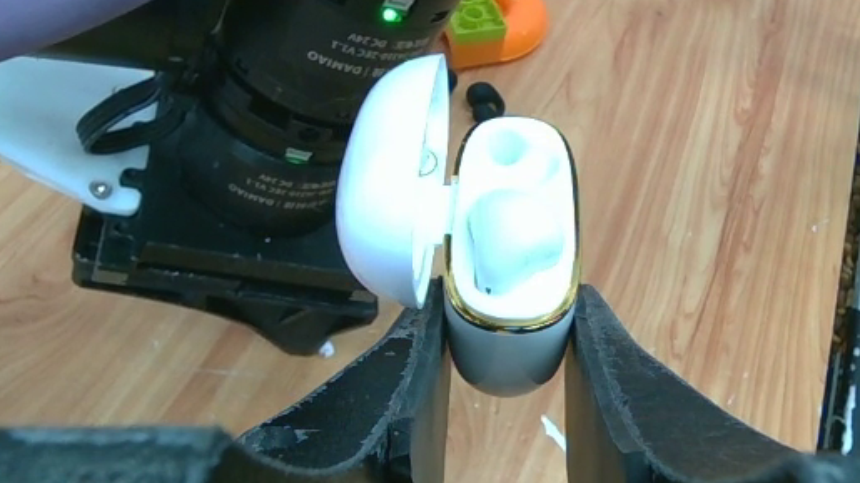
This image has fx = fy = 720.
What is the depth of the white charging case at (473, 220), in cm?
11.6
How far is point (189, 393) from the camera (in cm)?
30.8
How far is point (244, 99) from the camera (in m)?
0.191
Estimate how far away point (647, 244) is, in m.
0.391
